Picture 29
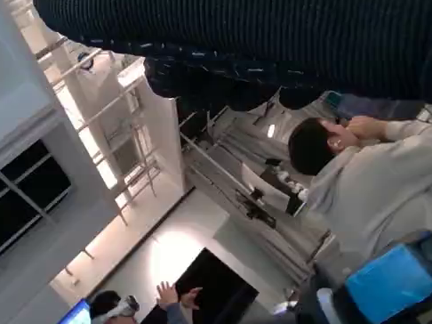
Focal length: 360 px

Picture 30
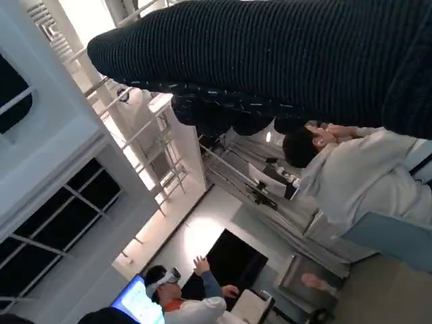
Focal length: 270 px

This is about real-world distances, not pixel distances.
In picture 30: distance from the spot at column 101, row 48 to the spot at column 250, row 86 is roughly 2.2 in
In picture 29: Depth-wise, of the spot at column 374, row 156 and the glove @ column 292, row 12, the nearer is the glove @ column 292, row 12.
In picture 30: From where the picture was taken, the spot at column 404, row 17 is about 2.4 in away.
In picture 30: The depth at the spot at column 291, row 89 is 2.9 in.
